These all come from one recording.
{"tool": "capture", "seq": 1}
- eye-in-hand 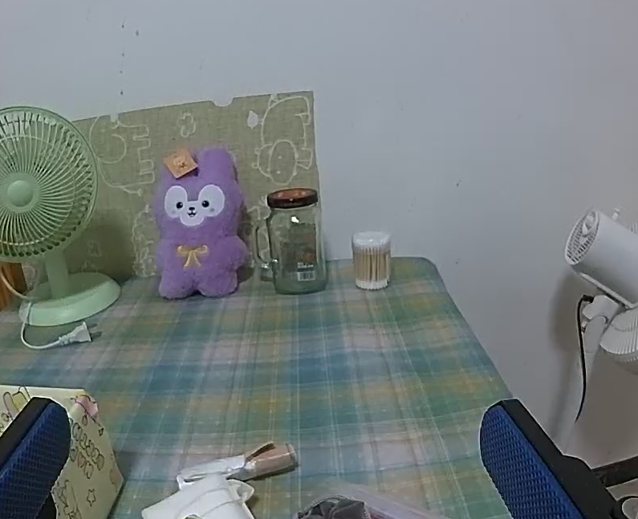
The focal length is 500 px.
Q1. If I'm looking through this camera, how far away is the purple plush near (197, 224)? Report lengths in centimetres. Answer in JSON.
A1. {"answer_cm": 69.8}

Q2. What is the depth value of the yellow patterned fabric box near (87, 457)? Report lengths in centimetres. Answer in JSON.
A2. {"answer_cm": 30.3}

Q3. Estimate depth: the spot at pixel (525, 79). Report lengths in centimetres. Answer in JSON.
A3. {"answer_cm": 73.9}

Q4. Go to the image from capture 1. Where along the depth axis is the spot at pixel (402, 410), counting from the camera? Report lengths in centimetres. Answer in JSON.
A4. {"answer_cm": 44.7}

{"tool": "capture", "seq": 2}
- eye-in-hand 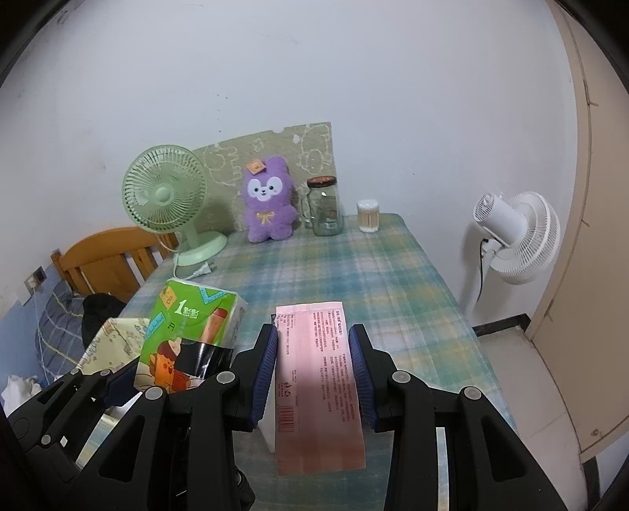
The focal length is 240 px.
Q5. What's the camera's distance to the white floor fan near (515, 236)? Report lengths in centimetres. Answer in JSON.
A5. {"answer_cm": 49.2}

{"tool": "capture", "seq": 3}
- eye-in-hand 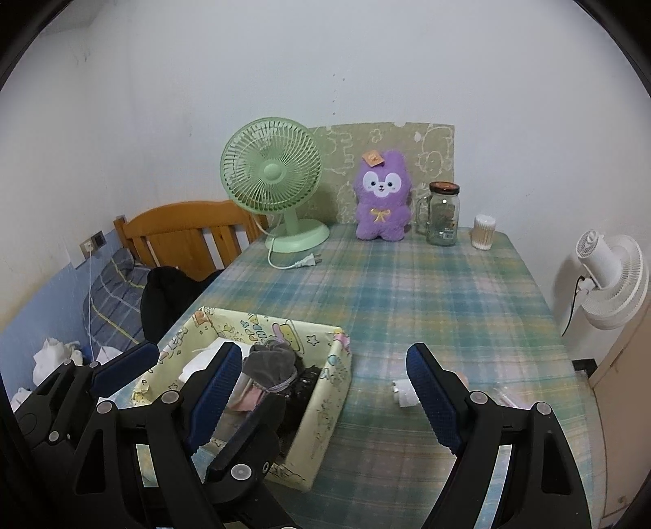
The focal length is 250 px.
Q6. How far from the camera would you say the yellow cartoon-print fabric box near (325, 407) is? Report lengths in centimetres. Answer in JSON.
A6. {"answer_cm": 19.6}

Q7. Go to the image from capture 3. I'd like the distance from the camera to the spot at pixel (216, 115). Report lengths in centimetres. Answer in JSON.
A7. {"answer_cm": 60.1}

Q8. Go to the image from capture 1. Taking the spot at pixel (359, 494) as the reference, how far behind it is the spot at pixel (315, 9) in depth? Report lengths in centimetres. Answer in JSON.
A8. {"answer_cm": 36.6}

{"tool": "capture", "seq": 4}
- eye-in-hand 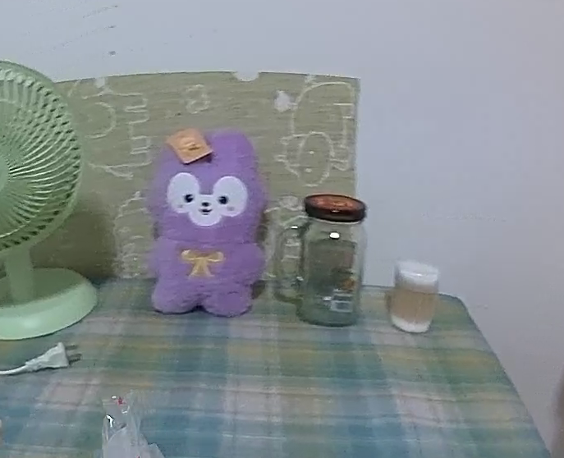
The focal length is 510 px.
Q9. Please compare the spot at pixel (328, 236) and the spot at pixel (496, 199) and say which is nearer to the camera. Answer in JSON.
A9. {"answer": "spot at pixel (328, 236)"}

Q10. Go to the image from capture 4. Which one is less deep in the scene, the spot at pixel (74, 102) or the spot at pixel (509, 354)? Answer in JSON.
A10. {"answer": "spot at pixel (74, 102)"}

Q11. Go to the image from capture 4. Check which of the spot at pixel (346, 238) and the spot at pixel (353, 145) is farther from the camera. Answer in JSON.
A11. {"answer": "spot at pixel (353, 145)"}

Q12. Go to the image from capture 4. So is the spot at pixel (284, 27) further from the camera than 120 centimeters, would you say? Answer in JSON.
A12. {"answer": false}

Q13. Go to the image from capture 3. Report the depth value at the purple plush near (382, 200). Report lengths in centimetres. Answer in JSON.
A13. {"answer_cm": 54.6}

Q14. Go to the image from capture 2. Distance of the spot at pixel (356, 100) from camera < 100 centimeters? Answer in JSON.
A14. {"answer": true}

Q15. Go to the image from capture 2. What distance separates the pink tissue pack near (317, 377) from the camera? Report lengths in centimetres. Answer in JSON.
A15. {"answer_cm": 10.9}

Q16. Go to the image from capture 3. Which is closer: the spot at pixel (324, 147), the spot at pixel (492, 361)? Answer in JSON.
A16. {"answer": "spot at pixel (492, 361)"}

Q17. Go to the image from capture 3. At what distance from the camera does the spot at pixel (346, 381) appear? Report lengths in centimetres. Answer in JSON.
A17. {"answer_cm": 27.0}

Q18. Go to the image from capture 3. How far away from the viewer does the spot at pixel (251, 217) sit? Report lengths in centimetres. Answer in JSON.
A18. {"answer_cm": 75.3}

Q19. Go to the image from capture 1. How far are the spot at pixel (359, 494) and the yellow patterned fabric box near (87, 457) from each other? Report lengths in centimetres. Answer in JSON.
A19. {"answer_cm": 19.7}

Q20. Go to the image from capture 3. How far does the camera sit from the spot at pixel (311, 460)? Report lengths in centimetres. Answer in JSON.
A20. {"answer_cm": 17.2}

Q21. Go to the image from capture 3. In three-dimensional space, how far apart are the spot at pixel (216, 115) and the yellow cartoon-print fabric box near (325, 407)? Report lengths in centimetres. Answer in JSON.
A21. {"answer_cm": 81.0}

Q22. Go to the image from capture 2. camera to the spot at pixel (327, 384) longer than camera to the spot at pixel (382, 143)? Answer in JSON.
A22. {"answer": false}

